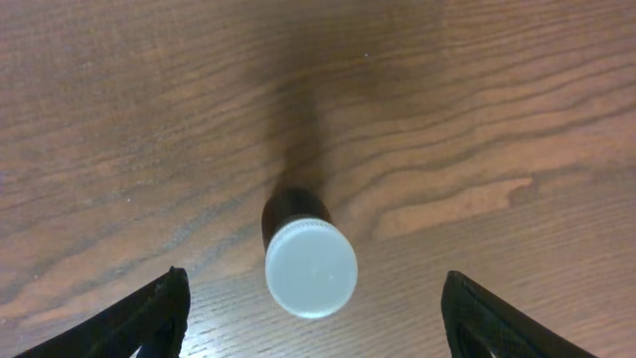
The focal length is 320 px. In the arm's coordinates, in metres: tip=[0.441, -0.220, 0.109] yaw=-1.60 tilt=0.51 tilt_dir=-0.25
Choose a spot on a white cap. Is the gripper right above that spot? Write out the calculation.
White cap: pixel (310, 258)
Going straight down, the gripper lands at: (311, 289)
Offset right in the picture: about -0.001 m
Offset up in the picture: about 0.010 m
Picture right, in the arm's axes = (cos(yaw), sin(yaw)) = (cos(-1.60), sin(-1.60)) = (-0.029, -1.000)
Picture up, in the arm's axes = (-sin(yaw), cos(yaw)) = (1.000, -0.029)
Move = offset right * picture right + offset up * picture up = -0.001 * (-0.029, -1.000) + 0.010 * (1.000, -0.029) = (0.010, 0.001) m
New position = tip + move = (0.441, -0.220) + (0.010, 0.001) = (0.451, -0.219) m
Distance to move = sqrt(0.010^2 + 0.001^2) = 0.010 m
Lined up (within 0.02 m)? 0.010 < 0.02, so yes
